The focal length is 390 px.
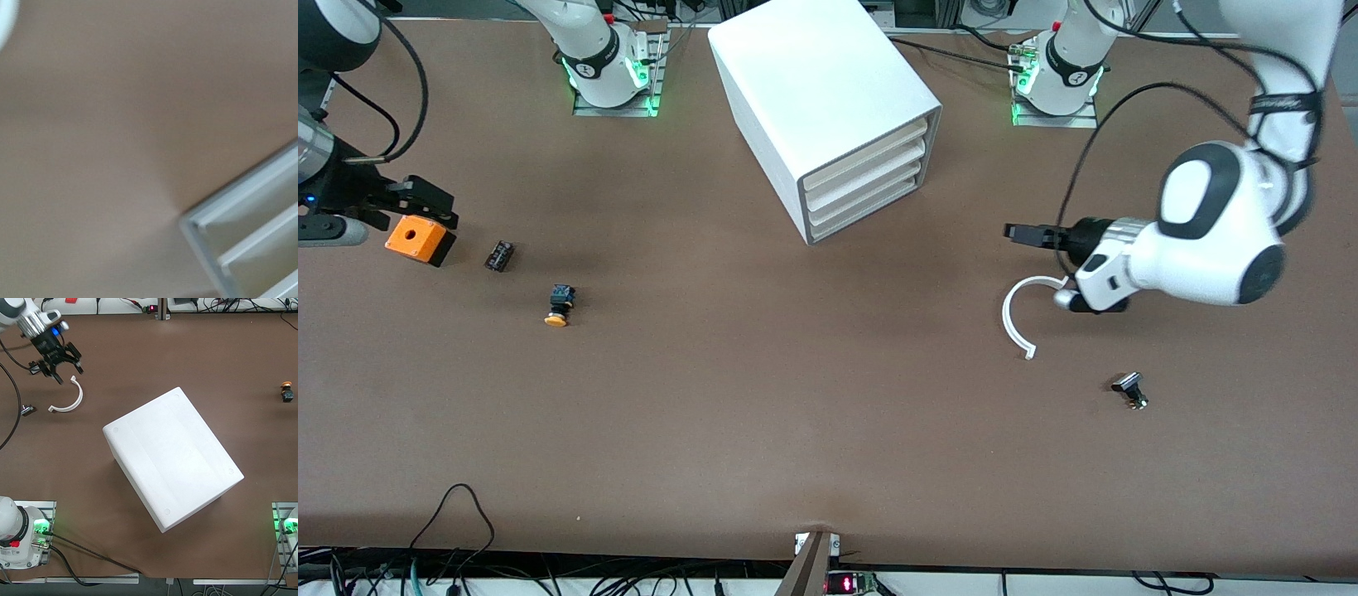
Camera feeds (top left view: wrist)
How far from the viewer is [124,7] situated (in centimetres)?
32.0

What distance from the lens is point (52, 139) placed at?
37.0 cm

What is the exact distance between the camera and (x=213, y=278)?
0.417 metres

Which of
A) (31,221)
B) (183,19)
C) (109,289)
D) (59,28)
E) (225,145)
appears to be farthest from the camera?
(109,289)

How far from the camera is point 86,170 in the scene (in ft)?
1.328

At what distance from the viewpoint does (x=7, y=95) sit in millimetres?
333

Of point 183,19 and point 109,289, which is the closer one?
point 183,19

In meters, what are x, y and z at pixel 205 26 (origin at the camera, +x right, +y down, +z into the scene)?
(0.053, -0.112, 0.353)

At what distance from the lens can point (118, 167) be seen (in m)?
0.416

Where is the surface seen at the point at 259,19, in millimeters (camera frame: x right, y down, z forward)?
(107, -126, 365)

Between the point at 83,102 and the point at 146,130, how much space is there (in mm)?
73

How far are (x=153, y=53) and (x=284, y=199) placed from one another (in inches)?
10.05

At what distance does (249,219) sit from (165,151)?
152 millimetres

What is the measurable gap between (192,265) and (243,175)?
175mm

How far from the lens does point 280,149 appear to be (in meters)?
0.482

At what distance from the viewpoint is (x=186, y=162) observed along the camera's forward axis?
0.444 meters

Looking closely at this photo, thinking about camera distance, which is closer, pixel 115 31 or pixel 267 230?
pixel 115 31

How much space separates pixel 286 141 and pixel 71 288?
1.102 feet

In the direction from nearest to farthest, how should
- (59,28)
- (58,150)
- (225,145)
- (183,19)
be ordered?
(59,28) → (183,19) → (58,150) → (225,145)

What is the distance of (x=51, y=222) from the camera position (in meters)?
0.429

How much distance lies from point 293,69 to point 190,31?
0.459 feet

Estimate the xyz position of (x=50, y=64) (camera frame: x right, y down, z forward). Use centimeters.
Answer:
(-7.9, -6.9, 32.9)

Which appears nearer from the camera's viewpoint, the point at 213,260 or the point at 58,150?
the point at 58,150
